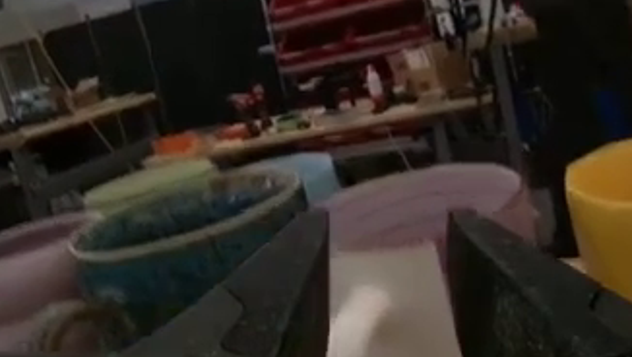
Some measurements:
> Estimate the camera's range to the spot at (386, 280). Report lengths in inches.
roughly 8.1 inches
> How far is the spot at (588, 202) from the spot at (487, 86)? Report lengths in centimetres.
roughly 306.7 centimetres
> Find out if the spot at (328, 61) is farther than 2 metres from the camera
yep
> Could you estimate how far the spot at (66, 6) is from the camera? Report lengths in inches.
roughly 204.7 inches
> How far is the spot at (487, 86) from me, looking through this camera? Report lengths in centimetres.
roughly 313.6 centimetres
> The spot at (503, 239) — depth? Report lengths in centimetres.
roughly 9.1 centimetres
